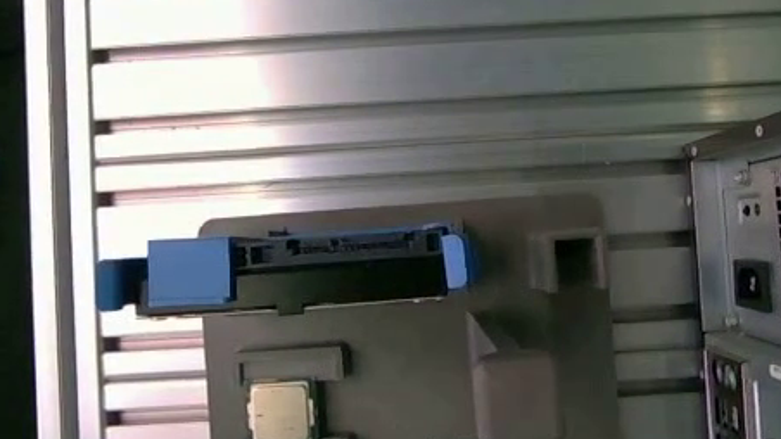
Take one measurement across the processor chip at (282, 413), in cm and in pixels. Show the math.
Actual size ~ 3.3 cm
Opposite edges: (247, 413), (313, 413)
Size in the image = 313 - 247 = 66 px
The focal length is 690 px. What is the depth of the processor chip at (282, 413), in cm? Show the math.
Distance from the camera = focal length * actual size / size in the image = 690 * 3.3 / 66 = 34.5 cm
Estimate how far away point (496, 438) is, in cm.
22.4
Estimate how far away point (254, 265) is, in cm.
21.7
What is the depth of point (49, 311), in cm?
36.7
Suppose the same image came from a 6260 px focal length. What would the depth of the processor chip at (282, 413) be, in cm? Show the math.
Distance from the camera = focal length * actual size / size in the image = 6260 * 3.3 / 66 = 313.0 cm
